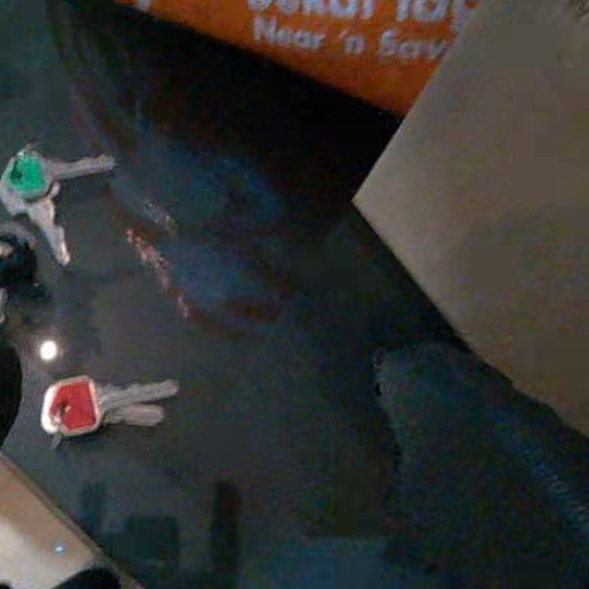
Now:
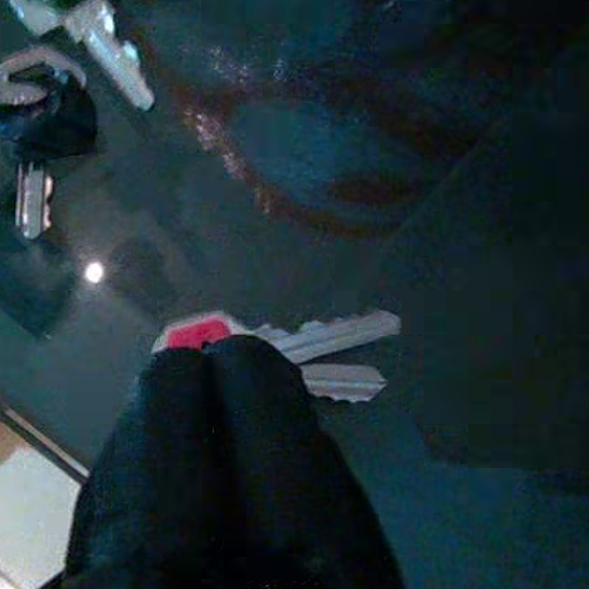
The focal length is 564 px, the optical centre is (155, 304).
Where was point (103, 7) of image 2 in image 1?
[49, 205]
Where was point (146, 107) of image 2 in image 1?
[65, 263]
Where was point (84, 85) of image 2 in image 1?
[32, 247]
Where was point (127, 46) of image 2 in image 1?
[59, 228]
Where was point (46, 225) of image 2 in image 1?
[2, 319]
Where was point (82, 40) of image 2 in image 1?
[35, 222]
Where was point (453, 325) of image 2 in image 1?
[205, 394]
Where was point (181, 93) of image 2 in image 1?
[85, 257]
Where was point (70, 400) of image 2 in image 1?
hidden
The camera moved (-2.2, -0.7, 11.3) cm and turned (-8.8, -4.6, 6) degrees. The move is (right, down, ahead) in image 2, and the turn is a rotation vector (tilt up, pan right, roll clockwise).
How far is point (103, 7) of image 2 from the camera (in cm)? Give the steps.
In image 1: (49, 205)
Lens distortion: small
Without the rotation = (49, 205) rotated by (8.8, 4.6, -6) degrees = (78, 124)
Shift in y = 124 - 7 = 117 px
Pixels from centre = 124 - 304 = -180 px
Depth = (focal length · move down - pixels from centre · move ahead) / shift = (564 · (-0.7) - (-180) · 11.3) / 117 = (-394.8 - (-2034)) / 117 = 1639.2 / 117 = 14.0 cm
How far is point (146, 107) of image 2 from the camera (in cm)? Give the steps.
In image 1: (65, 263)
Lens distortion: small
Without the rotation = (65, 263) rotated by (8.8, 4.6, -6) degrees = (101, 183)
Shift in y = 183 - 107 = 76 px
Pixels from centre = 183 - 304 = -121 px
Depth = (focal length · move down - pixels from centre · move ahead) / shift = (564 · (-0.7) - (-121) · 11.3) / 76 = (-394.8 - (-1367.3)) / 76 = 972.5 / 76 = 12.8 cm
